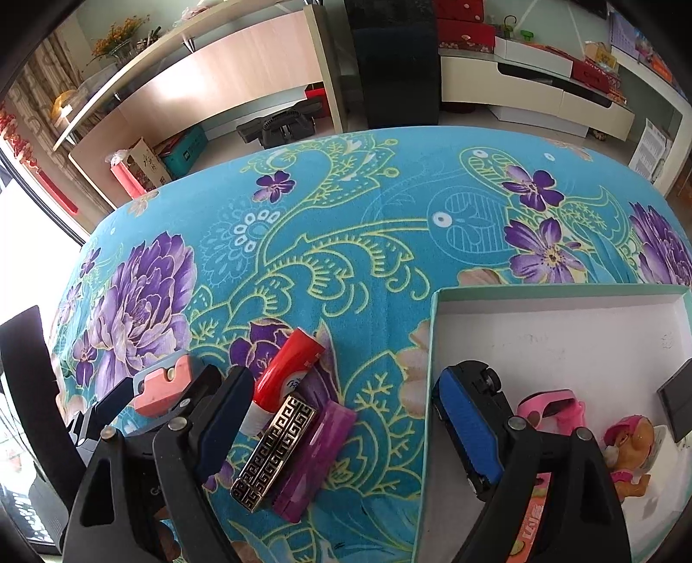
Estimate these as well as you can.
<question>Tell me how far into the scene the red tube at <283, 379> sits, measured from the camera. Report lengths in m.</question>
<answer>0.140 meters</answer>
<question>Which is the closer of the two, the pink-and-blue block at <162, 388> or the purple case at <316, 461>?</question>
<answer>the purple case</answer>
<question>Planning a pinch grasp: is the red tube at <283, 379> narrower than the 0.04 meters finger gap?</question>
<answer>yes</answer>
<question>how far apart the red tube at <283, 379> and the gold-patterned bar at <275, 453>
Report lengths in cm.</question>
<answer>4.4 centimeters</answer>
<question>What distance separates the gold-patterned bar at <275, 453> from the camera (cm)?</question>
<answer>12.8 centimeters</answer>
